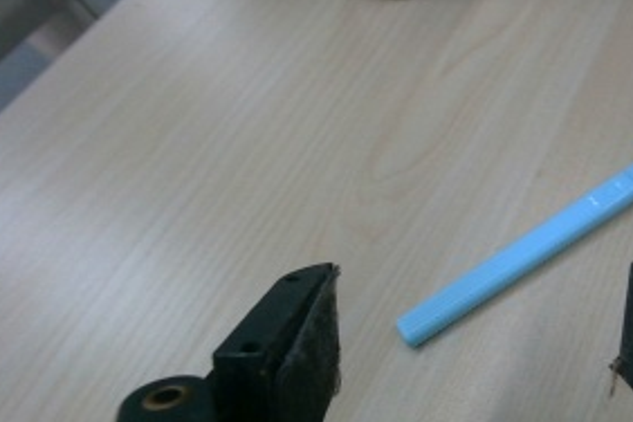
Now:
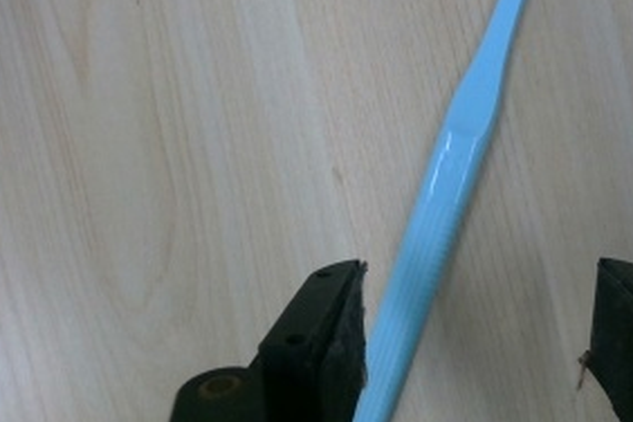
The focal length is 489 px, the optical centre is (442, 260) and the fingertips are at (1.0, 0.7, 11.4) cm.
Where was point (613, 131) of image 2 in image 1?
out of view
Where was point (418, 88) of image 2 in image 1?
[618, 152]
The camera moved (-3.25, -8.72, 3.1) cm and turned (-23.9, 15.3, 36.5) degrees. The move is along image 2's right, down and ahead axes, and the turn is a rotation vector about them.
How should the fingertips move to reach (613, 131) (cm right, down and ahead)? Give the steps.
In image 1: out of view, so can't triangulate
Depth ~ 12.6 cm
Right of the camera = (x - centre x) * depth / focal length = (613 - 442) * 12.6 / 489 = 4.4 cm
Down from the camera = (y - centre y) * depth / focal length = (131 - 260) * 12.6 / 489 = -3.3 cm
From the fingertips = (right, down, depth) - fingertips = (4.4, -3.3, 12.6) - (1.0, 0.7, 11.4) = (3.4, -4.0, 1.2) cm
Between the fingers? no
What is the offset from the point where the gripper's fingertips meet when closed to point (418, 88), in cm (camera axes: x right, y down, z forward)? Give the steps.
In image 1: (618, 152)
Lens distortion: small
Corrected for the turn = (618, 152) rotated by (23.9, -15.3, -36.5) degrees = (323, -142)
Shift in y = -142 - 88 = -230 px
Pixels from centre = -142 - 260 = -402 px
Depth = (focal length * move down - pixels from centre * move ahead) / shift = (489 * (-8.72) - (-402) * 3.1) / (-230) = (-4264.08 - (-1246.2)) / (-230) = -3017.88 / (-230) = 13.1 cm
Right of the camera = (x - centre x) * depth / focal length = (418 - 442) * 13.1 / 489 = -0.6 cm
Down from the camera = (y - centre y) * depth / focal length = (88 - 260) * 13.1 / 489 = -4.6 cm
From the fingertips = (right, down, depth) - fingertips = (-0.6, -4.6, 13.1) - (1.0, 0.7, 11.4) = (-1.6, -5.3, 1.7) cm
Between the fingers? no
